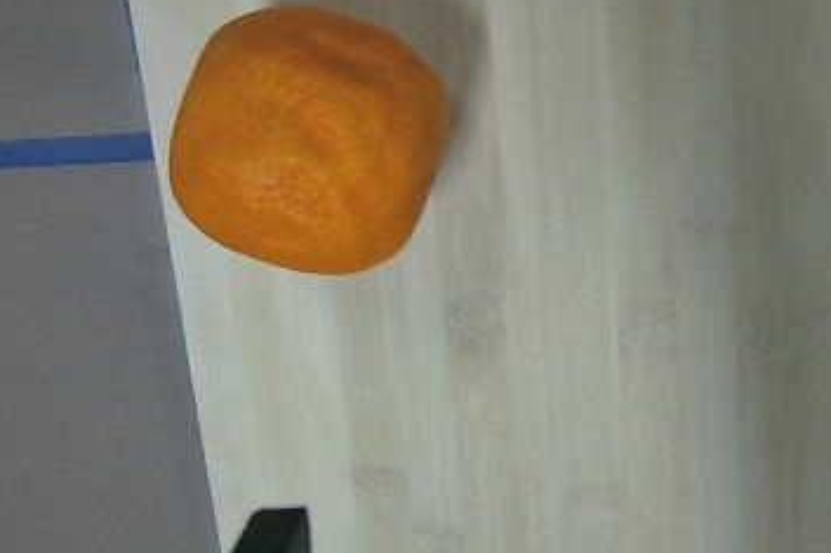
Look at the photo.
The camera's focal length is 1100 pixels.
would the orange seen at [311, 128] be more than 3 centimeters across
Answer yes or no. yes
